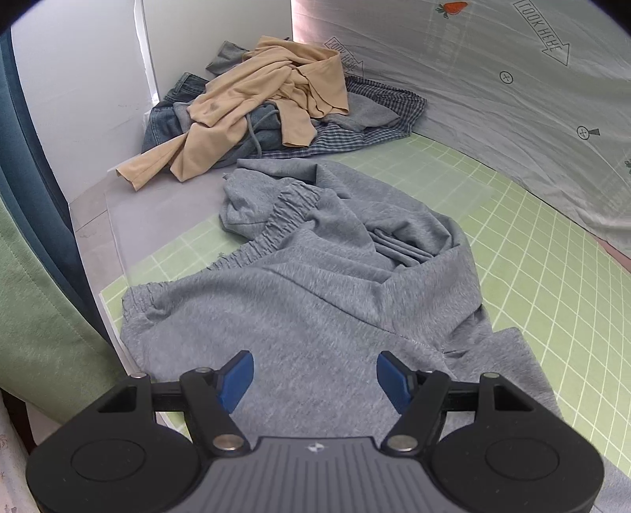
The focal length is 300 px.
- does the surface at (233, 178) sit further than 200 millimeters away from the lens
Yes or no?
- Yes
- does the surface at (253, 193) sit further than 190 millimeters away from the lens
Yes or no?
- Yes
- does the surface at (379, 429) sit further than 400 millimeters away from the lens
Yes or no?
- No
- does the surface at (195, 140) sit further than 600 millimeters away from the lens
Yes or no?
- No
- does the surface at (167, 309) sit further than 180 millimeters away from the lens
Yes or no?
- Yes
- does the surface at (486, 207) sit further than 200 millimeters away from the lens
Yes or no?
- Yes
